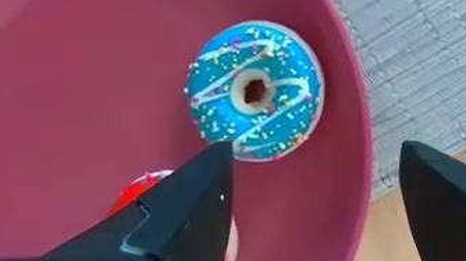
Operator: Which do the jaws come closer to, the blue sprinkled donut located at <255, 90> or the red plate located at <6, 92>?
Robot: The blue sprinkled donut.
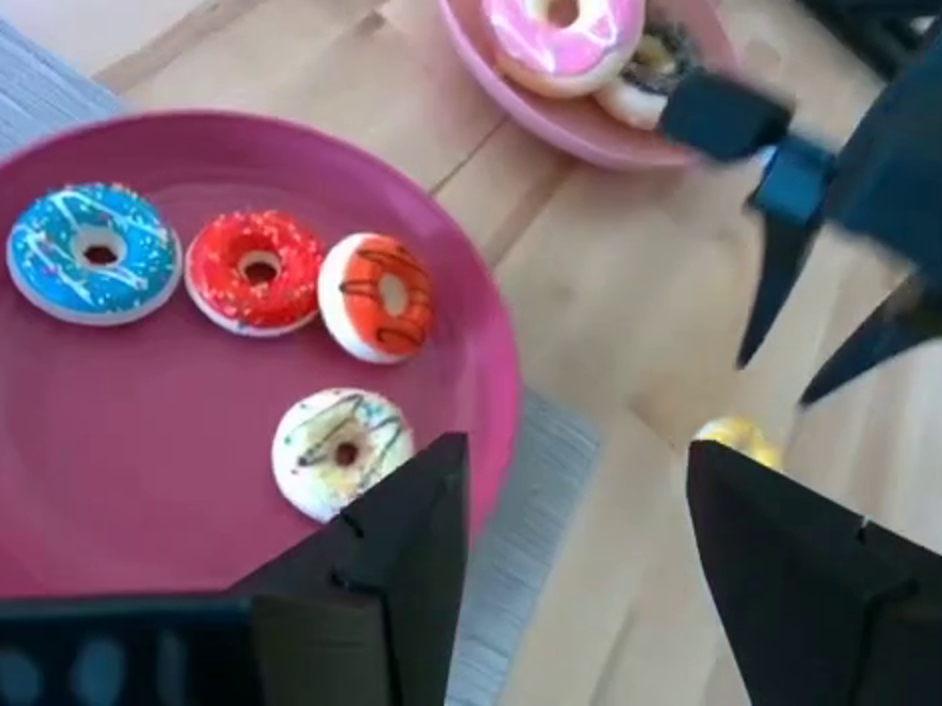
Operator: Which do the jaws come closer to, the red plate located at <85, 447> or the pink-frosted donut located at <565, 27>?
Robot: The red plate.
